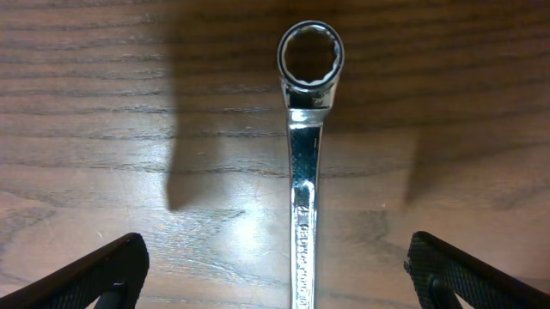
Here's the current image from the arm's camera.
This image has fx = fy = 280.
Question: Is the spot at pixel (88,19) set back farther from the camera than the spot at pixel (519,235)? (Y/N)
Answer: N.

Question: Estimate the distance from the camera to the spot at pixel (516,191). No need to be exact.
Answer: 0.10 metres.

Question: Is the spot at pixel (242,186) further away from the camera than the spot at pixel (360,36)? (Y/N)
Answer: Y.

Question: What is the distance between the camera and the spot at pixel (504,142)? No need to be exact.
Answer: 0.10 metres.

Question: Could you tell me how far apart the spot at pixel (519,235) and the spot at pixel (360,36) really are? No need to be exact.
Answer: 0.11 metres.

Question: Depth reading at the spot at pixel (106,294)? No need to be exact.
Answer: 0.08 metres.

